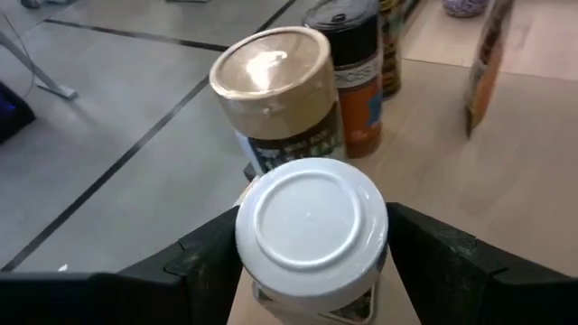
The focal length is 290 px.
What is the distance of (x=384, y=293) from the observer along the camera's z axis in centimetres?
16.6

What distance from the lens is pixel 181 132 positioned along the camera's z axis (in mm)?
1744

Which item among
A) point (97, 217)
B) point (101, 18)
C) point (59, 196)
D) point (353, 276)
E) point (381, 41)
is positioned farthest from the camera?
point (101, 18)

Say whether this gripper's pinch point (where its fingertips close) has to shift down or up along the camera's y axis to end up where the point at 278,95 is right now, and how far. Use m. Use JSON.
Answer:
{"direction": "up", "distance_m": 0.048}

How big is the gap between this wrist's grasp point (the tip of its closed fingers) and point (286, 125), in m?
0.04

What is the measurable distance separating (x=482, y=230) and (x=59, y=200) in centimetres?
201.6

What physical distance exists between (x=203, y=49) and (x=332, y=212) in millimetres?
2548

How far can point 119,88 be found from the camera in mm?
2265

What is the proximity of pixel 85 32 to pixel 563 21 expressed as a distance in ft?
13.54

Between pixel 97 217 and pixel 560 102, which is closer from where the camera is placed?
pixel 560 102

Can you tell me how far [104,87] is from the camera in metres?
2.33

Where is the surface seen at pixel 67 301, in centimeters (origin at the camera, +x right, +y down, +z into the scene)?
(-2.7, 1.7, 3.5)

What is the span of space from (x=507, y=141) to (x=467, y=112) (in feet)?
0.11

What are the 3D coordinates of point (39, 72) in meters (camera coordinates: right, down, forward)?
(-2.054, -0.752, 2.360)

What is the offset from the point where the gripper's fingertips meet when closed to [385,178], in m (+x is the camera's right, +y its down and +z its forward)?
(0.058, -0.009, 0.102)

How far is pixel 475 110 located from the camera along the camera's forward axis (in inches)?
8.13

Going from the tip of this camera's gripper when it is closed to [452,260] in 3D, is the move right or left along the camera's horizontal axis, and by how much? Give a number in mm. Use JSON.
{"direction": "right", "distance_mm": 28}

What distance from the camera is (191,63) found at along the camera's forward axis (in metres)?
2.24

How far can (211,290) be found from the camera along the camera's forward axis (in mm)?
67

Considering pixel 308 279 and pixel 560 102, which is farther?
pixel 560 102

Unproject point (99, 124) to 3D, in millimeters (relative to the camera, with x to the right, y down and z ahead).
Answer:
(-1327, -282, 2011)

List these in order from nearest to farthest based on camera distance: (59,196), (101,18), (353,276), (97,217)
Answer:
(353,276) → (97,217) → (59,196) → (101,18)

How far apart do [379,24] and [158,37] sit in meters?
3.06

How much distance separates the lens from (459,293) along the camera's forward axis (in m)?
0.07

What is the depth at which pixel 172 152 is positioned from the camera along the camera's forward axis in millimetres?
1646

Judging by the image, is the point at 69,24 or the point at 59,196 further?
the point at 69,24

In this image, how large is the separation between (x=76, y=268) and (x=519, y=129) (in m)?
1.64
